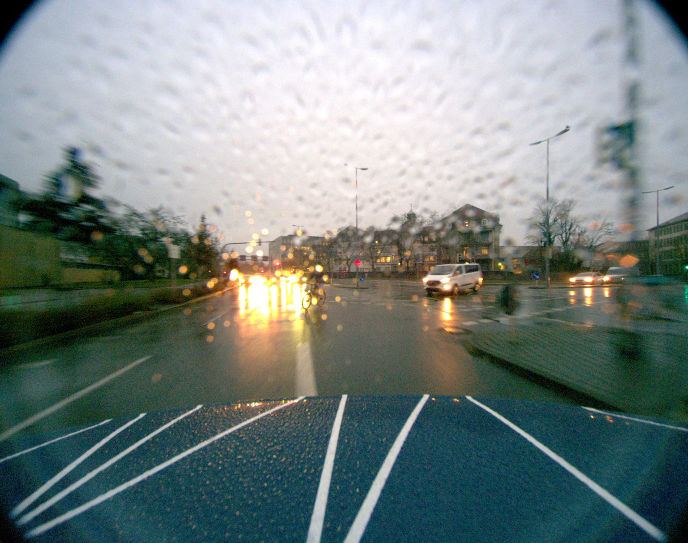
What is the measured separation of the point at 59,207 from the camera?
7.13m

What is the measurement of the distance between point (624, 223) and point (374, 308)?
8.06 metres

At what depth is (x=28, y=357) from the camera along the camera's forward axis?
532cm

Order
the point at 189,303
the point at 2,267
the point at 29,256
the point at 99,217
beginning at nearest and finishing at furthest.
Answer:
the point at 99,217, the point at 189,303, the point at 2,267, the point at 29,256

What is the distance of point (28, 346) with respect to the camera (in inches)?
222

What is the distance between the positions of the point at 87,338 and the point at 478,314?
1263cm

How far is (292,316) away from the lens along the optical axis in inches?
380

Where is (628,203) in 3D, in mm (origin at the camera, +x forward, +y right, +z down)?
(3881, 4546, -1136)

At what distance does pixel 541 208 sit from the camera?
216ft

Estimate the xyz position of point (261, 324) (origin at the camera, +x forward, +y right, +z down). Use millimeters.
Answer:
(8228, -2855, 1708)

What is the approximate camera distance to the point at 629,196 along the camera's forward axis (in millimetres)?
3822

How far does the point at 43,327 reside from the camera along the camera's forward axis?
618 centimetres

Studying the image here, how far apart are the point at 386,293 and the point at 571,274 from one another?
62.5 m

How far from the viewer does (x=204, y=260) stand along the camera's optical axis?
63.6 feet

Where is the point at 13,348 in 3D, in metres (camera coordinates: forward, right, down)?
(5.36, -7.36, 1.65)

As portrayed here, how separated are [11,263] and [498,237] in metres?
87.9

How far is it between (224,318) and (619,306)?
10.9 meters

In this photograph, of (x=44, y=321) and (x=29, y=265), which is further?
(x=29, y=265)

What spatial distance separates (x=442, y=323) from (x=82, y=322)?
431 inches

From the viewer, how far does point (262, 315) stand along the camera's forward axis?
9935 mm

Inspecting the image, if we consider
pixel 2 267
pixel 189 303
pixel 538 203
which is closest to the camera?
pixel 189 303

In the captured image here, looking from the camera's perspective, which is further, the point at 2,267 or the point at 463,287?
the point at 2,267

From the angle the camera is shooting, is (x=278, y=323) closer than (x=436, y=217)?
Yes
